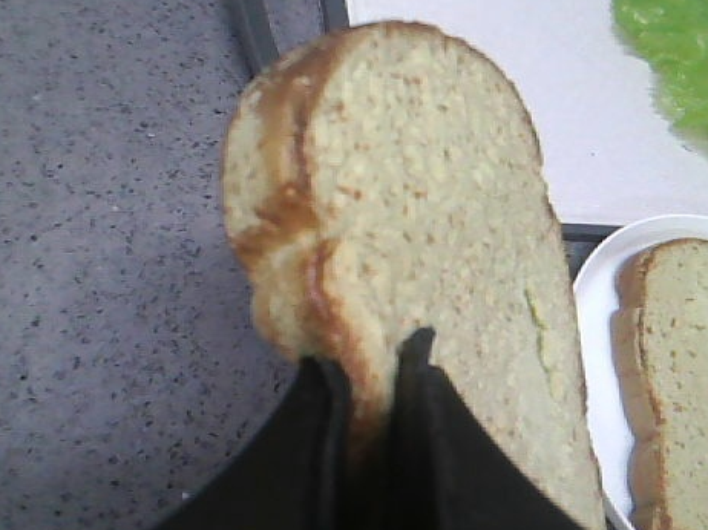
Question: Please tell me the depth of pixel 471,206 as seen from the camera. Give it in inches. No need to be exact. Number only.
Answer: 6

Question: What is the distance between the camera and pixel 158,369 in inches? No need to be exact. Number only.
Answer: 11

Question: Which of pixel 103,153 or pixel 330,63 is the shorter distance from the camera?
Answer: pixel 330,63

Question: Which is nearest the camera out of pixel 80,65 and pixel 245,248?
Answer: pixel 245,248

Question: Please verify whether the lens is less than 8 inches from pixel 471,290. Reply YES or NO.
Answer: YES

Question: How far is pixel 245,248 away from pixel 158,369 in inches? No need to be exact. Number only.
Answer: 6

